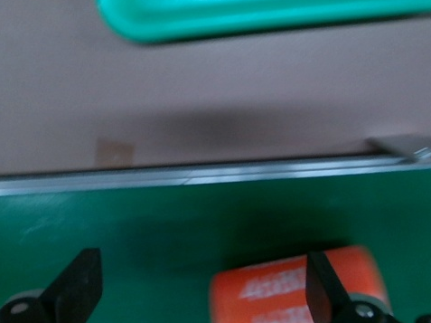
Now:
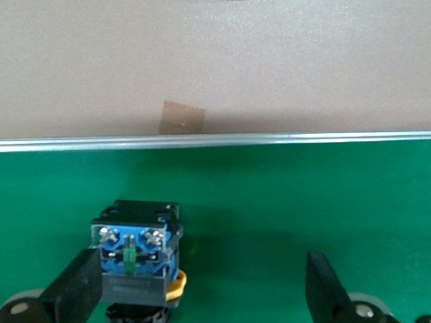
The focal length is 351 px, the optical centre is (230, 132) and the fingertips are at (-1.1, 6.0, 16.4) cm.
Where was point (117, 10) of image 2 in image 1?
[48, 60]
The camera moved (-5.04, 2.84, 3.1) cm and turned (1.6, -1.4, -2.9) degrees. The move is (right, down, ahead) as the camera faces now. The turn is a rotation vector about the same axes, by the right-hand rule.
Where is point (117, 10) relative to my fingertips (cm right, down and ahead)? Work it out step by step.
In image 1: (48, 60)
Lens distortion: small
Corrected for the turn = (48, 60) rotated by (-1.6, 1.4, 2.9) degrees = (63, 62)
Parallax in x = 63 - 117 = -54 px
Pixels from centre = 63 - 230 = -167 px
Depth = (focal length * move right - pixels from centre * move ahead) / parallax = (351 * (-5.04) - (-167) * 3.1) / (-54) = (-1769.04 - (-517.7)) / (-54) = -1251.34 / (-54) = 23.2 cm
Right of the camera = (x - centre x) * depth / focal length = (117 - 230) * 23.2 / 351 = -7.5 cm
Down from the camera = (y - centre y) * depth / focal length = (10 - 132) * 23.2 / 351 = -8.1 cm
From the fingertips = (right, down, depth) - fingertips = (-7.5, -8.1, 23.2) - (-1.1, 6.0, 16.4) = (-6.4, -14.1, 6.8) cm
If I closed now, would that point be between the fingertips? no
